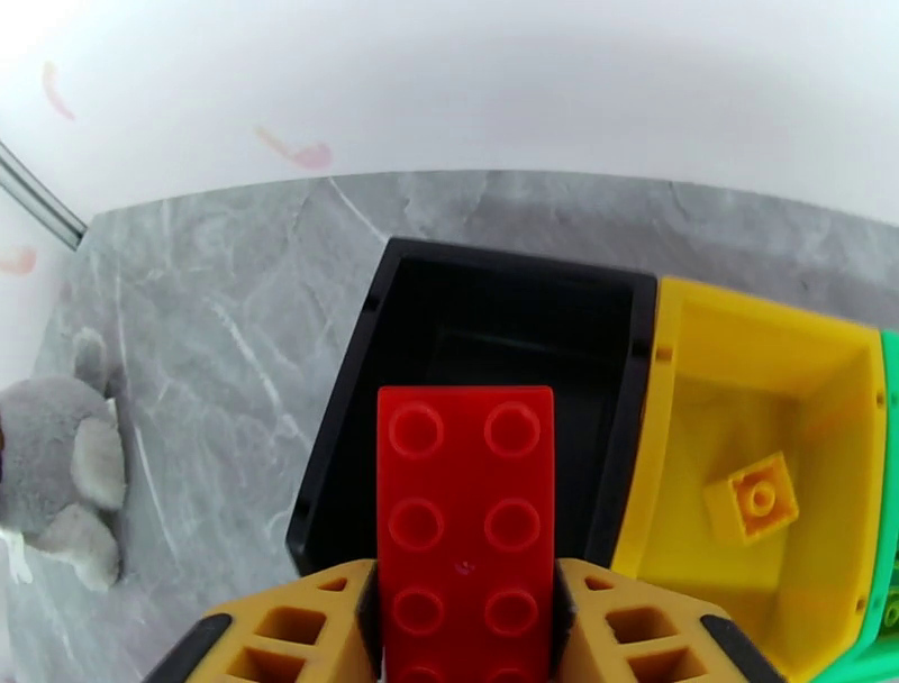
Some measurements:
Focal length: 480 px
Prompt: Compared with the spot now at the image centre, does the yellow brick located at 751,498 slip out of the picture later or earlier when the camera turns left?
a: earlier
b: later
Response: a: earlier

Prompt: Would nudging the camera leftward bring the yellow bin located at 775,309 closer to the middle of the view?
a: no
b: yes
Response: a: no

